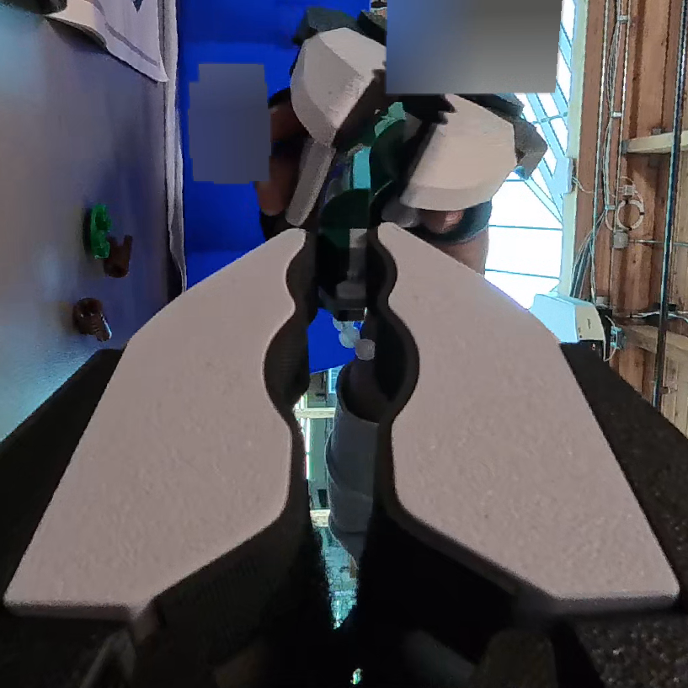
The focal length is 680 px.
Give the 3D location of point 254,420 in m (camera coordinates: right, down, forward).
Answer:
(-0.011, 0.009, 0.085)

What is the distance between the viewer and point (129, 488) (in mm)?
77

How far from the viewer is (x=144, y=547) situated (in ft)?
0.232

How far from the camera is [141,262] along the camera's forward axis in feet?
0.927

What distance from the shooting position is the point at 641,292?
4495mm

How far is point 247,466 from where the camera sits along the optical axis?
7.9 cm

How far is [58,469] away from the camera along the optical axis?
7.9cm

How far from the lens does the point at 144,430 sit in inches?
3.30

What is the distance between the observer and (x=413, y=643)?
0.148 meters

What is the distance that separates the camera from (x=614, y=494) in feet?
0.248
